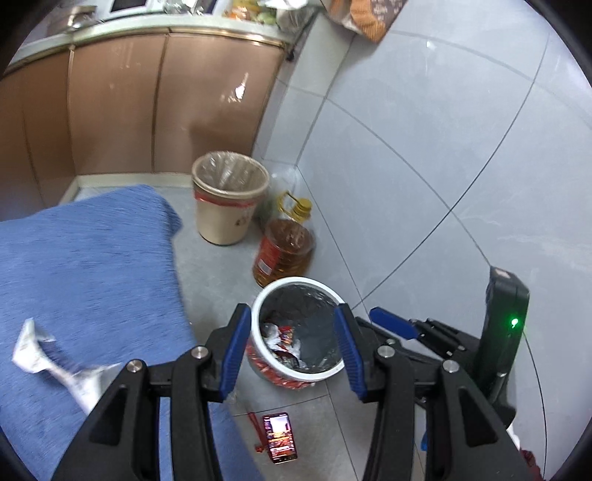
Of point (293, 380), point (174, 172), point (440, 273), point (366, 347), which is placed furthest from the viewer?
point (174, 172)

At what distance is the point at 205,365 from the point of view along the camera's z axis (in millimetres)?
70

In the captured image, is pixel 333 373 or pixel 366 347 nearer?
pixel 366 347

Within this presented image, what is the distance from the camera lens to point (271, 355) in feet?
1.318

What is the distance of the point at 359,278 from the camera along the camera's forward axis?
1.754 ft

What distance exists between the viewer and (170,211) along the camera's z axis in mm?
328

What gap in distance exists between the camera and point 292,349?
0.584 meters

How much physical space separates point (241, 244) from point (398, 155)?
26.75 inches

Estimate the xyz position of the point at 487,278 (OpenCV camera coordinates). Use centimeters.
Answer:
(29.6, 4.4, 25.1)

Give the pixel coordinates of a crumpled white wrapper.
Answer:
[37, 352]

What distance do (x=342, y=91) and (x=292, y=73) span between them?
0.581ft

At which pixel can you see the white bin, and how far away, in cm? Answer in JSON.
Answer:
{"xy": [259, 355], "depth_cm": 40.6}

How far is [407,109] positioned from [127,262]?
56.0 centimetres

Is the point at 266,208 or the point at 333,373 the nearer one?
the point at 333,373

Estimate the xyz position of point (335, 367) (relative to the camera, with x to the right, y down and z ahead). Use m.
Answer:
(0.087, 0.246, 0.425)

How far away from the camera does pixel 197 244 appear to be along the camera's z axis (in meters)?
0.830

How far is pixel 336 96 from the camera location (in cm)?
60.0

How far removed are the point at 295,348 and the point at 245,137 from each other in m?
0.847

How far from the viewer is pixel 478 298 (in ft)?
0.864
